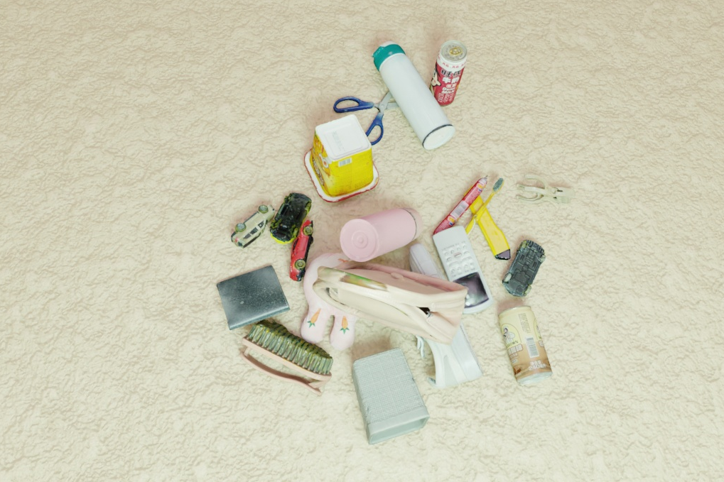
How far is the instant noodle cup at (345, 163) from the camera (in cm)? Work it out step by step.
Edges: (326, 122), (353, 196)
Actual size across the view ≈ 13.5 cm
Size in the image = √((353 - 326)² + (196 - 122)²) = 79 px
Focal length ≈ 650 px
Depth = focal length × actual size / size in the image = 650 × 13.5 / 79 = 111.1 cm
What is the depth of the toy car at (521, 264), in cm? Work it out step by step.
Edges: (536, 243), (511, 294)
Actual size across the view ≈ 9.8 cm
Size in the image = √((536 - 511)² + (294 - 243)²) = 57 px
Depth = focal length × actual size / size in the image = 650 × 9.8 / 57 = 111.8 cm
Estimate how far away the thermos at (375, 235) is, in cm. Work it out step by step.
Edges: (340, 245), (420, 224)
Actual size across the view ≈ 13.3 cm
Size in the image = √((420 - 340)² + (245 - 224)²) = 83 px
Depth = focal length × actual size / size in the image = 650 × 13.3 / 83 = 104.2 cm
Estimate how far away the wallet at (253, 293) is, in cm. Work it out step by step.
Edges: (222, 306), (281, 287)
Actual size across the view ≈ 9.9 cm
Size in the image = √((281 - 222)² + (306 - 287)²) = 62 px
Depth = focal length × actual size / size in the image = 650 × 9.9 / 62 = 103.8 cm
